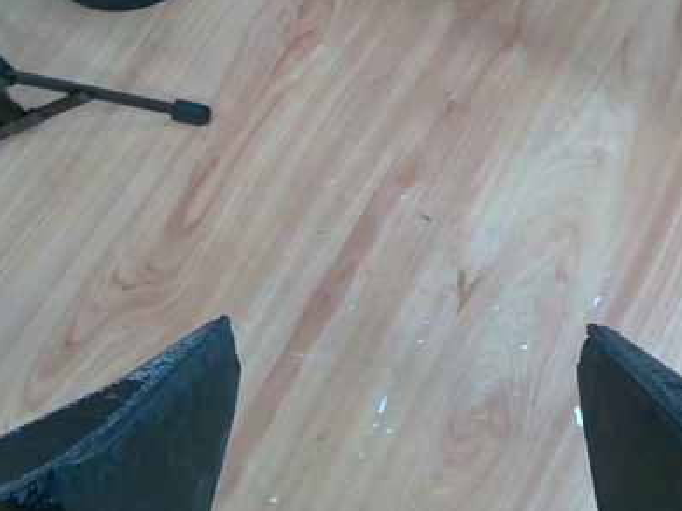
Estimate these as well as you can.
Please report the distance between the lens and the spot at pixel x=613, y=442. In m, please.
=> Roughly 0.122 m.
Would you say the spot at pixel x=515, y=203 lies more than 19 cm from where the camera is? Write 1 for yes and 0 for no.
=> 1
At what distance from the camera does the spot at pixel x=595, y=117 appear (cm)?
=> Roughly 42.6 cm.
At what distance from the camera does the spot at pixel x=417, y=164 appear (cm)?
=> Roughly 42.9 cm.
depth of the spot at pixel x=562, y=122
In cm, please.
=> Roughly 42.7 cm.
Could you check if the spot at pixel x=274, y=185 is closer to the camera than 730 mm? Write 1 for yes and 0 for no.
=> 1
